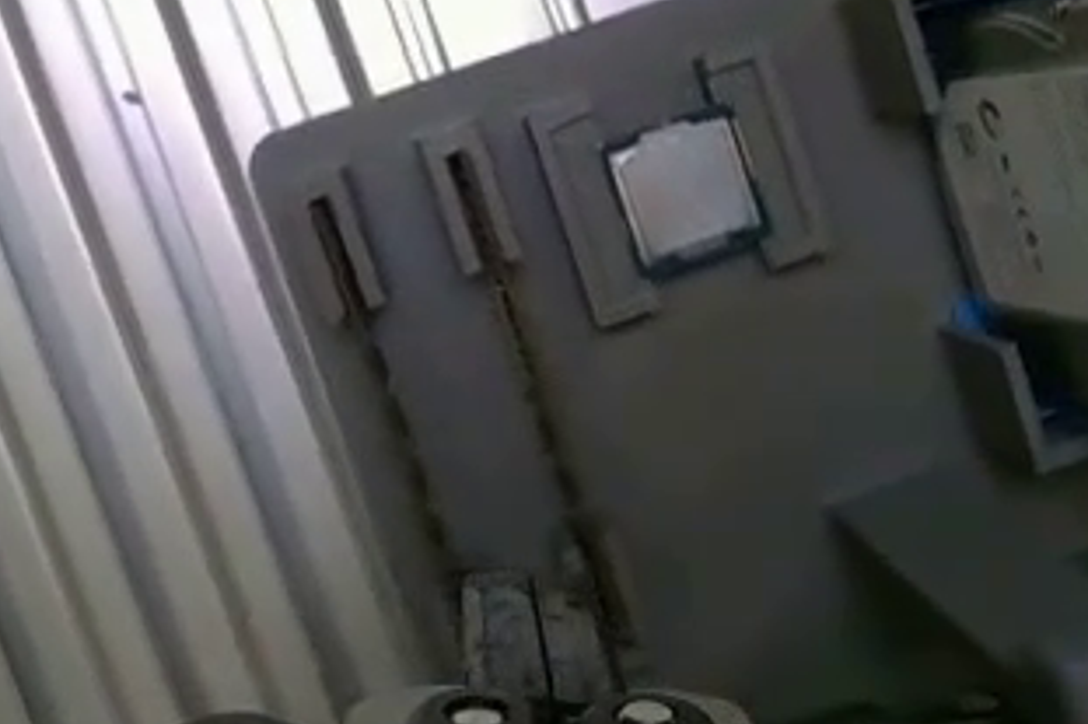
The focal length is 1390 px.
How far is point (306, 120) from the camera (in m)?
0.36
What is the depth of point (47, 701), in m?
0.38
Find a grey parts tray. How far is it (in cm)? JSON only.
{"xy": [624, 278], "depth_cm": 35.7}
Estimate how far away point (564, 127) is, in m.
0.35
